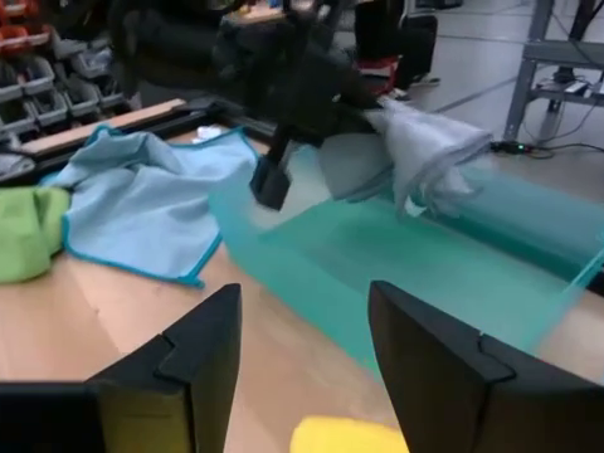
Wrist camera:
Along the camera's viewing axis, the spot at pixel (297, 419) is 0.245m out.
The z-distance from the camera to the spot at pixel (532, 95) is 2.497m.
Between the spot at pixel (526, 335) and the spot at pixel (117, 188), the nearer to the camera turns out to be the spot at pixel (526, 335).
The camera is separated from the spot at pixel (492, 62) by 3.869m.
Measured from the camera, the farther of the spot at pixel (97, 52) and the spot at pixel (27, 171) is the spot at pixel (97, 52).
